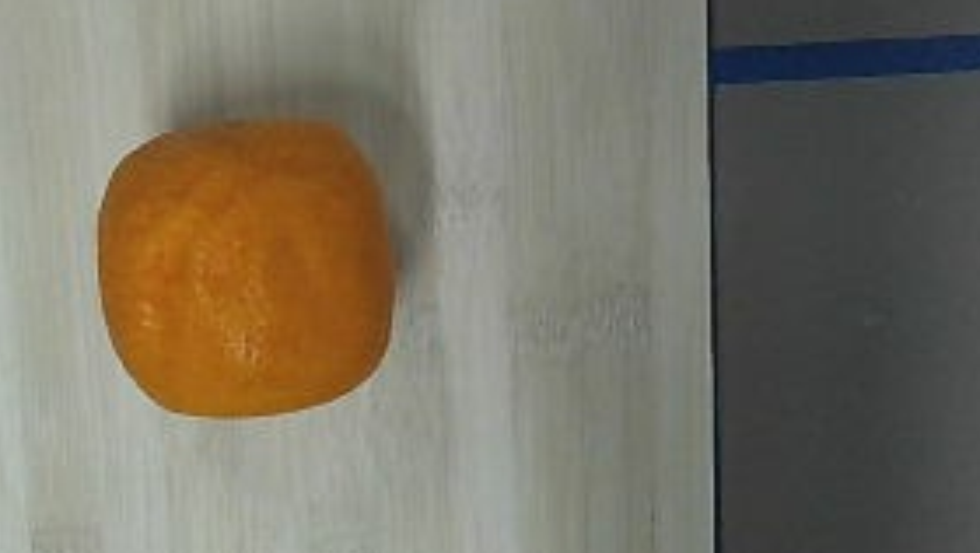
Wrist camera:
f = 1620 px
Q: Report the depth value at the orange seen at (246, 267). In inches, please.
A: 14.3
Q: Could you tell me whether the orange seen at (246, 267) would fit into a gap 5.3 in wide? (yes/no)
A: Yes
